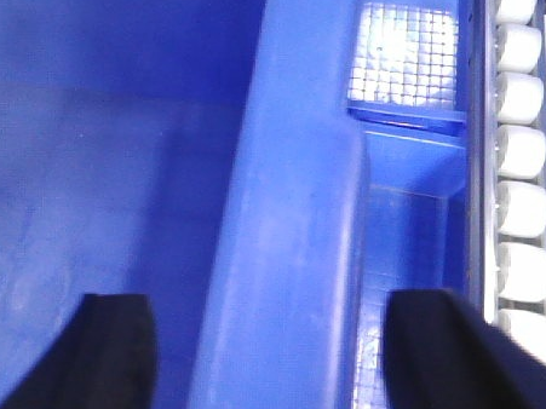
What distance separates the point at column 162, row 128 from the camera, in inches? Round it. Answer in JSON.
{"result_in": 12}
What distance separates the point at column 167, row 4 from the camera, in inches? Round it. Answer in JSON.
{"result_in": 10}
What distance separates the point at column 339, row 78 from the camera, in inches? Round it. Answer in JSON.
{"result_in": 6}
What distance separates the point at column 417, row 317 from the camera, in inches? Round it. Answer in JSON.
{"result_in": 4}
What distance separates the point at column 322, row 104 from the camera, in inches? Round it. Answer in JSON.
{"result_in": 6}
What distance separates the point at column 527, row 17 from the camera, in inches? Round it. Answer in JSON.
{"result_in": 16}
